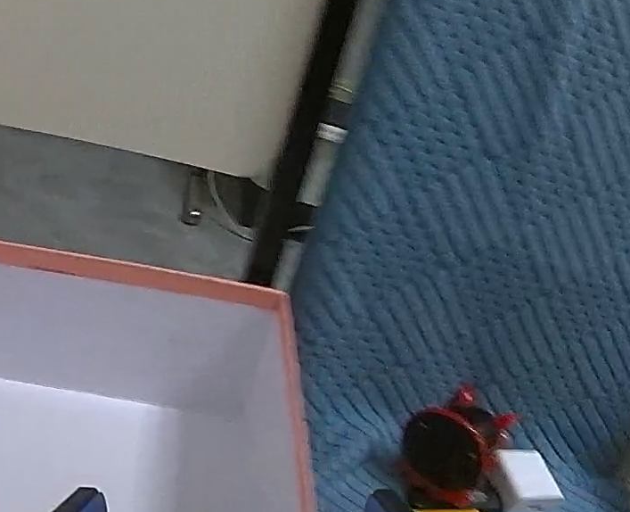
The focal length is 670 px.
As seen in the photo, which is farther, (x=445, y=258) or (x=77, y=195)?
(x=77, y=195)

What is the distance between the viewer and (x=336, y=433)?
517 mm

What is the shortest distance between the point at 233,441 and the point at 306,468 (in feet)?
0.53

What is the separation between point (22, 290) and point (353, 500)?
0.29 m

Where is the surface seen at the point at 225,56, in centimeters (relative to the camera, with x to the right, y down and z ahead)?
(-5.6, -13.1, 42.0)

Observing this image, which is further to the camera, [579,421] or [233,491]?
[579,421]

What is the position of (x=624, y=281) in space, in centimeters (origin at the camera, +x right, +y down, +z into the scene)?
(25.5, 1.4, 51.1)

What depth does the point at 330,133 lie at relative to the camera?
0.45 meters

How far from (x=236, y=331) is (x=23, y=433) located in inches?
6.68

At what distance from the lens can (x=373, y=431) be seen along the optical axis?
0.53m

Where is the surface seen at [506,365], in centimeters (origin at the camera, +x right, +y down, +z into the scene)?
(16.1, 8.7, 54.0)

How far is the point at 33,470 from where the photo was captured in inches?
15.93

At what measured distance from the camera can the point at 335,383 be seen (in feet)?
1.68

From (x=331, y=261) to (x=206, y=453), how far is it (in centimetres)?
16.6

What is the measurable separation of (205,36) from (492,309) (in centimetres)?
29.4

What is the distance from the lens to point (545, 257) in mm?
495

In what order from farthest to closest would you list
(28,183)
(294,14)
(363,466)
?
(28,183), (363,466), (294,14)

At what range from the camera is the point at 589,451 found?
1.928 feet

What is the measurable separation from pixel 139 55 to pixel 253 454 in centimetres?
27.2

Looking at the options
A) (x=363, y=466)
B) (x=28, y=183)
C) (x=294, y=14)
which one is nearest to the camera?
(x=294, y=14)

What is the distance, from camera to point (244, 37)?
0.41 meters

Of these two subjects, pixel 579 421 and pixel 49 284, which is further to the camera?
pixel 579 421

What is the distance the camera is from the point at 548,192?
47.3cm
